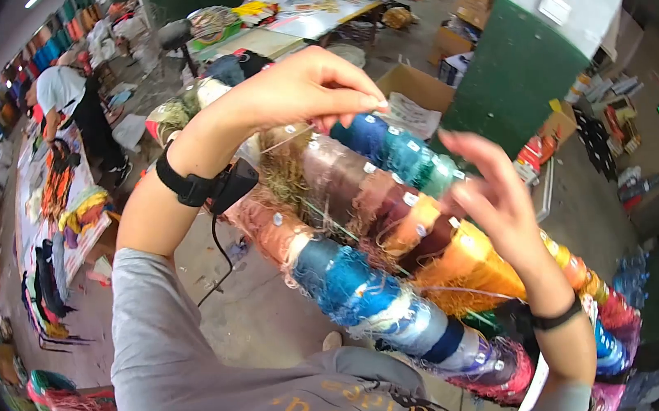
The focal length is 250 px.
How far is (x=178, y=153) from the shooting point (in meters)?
0.191

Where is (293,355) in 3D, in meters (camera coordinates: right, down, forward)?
(-0.203, 0.820, 1.202)

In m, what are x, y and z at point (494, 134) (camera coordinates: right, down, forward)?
(0.736, -0.318, 0.926)

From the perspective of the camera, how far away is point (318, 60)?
18.0 centimetres

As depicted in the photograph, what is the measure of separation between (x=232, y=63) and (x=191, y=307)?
2.412 feet

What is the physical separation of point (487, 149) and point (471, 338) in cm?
44.8

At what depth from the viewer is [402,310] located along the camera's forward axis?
45.4 centimetres

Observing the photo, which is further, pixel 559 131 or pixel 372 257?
pixel 559 131

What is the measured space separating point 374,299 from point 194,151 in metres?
0.414

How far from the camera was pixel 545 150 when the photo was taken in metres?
1.141

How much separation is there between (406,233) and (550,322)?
349 mm

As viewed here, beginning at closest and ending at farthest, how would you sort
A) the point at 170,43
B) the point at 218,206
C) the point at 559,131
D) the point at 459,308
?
the point at 218,206 → the point at 459,308 → the point at 170,43 → the point at 559,131

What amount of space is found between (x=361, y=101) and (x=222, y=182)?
0.164 m

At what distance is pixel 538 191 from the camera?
4.495 feet

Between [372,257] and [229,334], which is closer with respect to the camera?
[372,257]

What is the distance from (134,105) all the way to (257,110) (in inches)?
107.23

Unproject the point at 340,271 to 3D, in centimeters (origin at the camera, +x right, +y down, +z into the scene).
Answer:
(2.2, 12.9, 47.9)

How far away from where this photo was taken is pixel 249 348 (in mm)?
1217

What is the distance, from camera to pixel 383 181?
0.510 m

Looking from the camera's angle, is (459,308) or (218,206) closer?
(218,206)

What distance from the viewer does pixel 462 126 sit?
3.348 feet

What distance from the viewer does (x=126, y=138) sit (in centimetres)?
132.8

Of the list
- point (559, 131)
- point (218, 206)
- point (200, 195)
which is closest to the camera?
point (200, 195)
